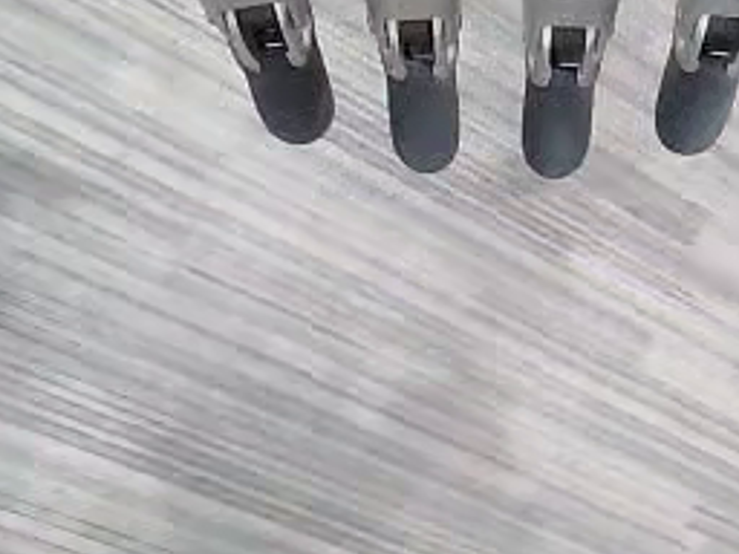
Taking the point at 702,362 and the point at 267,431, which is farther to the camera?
the point at 702,362

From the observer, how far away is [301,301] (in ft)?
1.911

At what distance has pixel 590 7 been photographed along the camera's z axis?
0.450ft

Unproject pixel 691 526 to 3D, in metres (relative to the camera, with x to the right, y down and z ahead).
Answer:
(0.245, 0.189, 0.628)

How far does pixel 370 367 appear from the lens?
58.9 cm

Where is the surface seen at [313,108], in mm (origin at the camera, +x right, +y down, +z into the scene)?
(-9, -30, 168)

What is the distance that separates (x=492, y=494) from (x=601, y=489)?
0.278ft

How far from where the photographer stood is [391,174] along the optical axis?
596 mm

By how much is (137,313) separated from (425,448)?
200mm

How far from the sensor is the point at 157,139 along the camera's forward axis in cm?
56.4

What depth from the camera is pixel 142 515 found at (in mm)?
562

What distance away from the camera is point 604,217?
2.047 ft

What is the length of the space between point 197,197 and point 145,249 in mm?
44

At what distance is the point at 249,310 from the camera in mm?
576

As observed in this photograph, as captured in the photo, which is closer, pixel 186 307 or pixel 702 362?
pixel 186 307

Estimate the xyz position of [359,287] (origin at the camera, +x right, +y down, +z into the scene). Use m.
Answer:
(-0.004, 0.007, 0.590)

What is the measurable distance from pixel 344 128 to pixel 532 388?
0.708ft

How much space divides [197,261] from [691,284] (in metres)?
0.349

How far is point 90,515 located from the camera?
0.557 meters

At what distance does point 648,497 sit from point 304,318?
285 mm
